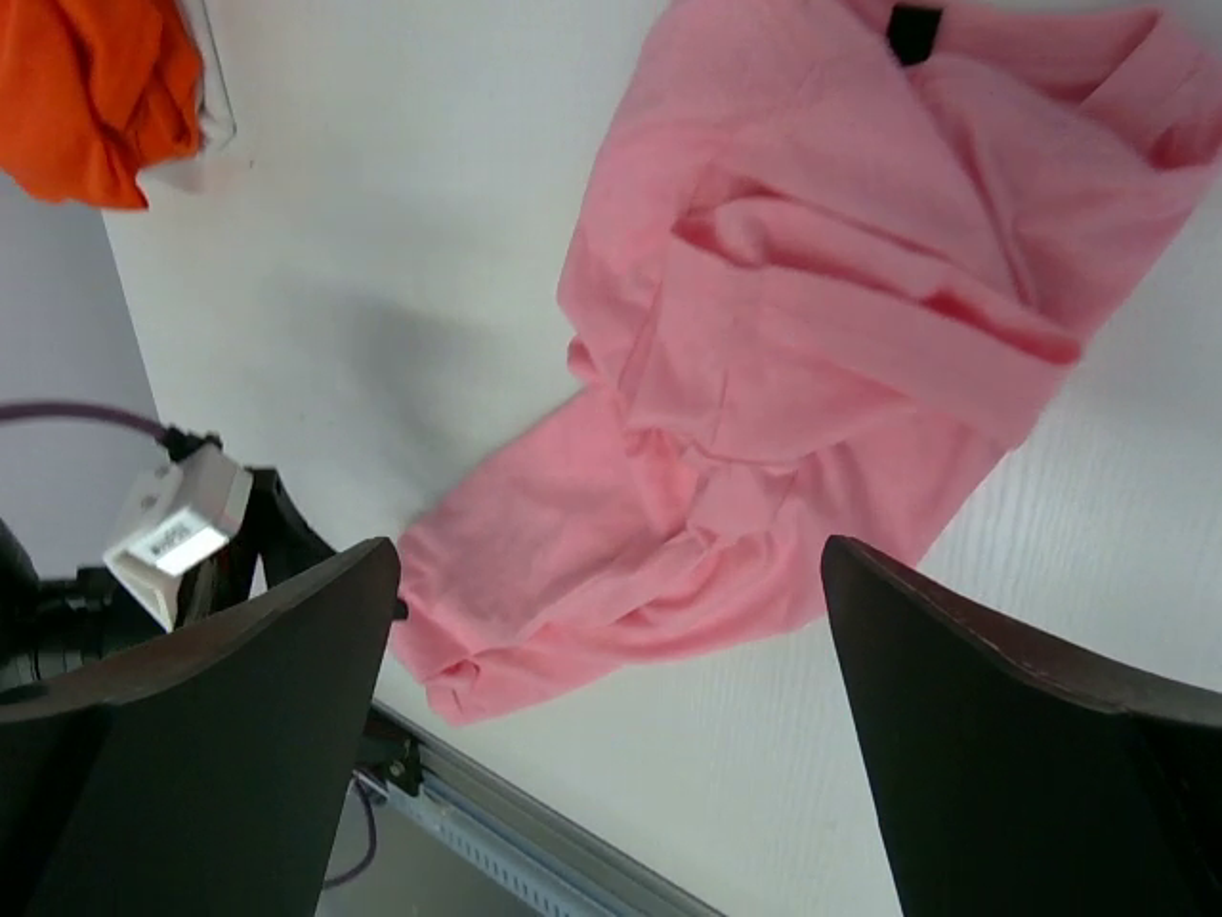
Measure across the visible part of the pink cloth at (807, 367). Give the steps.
Physical size ≈ 19.6 cm
Edge pixels: (584, 203), (971, 489)
Size in the image = √((971 − 584)² + (489 − 203)²) = 481 px
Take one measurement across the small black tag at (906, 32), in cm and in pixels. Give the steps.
Physical size ≈ 1.5 cm
Edge pixels: (889, 28), (933, 40)
Size in the image = √((933 − 889)² + (40 − 28)²) = 46 px
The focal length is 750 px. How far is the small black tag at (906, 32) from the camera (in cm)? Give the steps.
Depth = focal length × physical size ÷ size in the image = 750 × 1.5 ÷ 46 = 24.5 cm
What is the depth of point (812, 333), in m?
0.272
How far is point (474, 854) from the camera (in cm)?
64.4
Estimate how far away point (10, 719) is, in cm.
6.1
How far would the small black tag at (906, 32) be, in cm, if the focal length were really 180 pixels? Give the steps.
Depth = focal length × physical size ÷ size in the image = 180 × 1.5 ÷ 46 = 5.9 cm
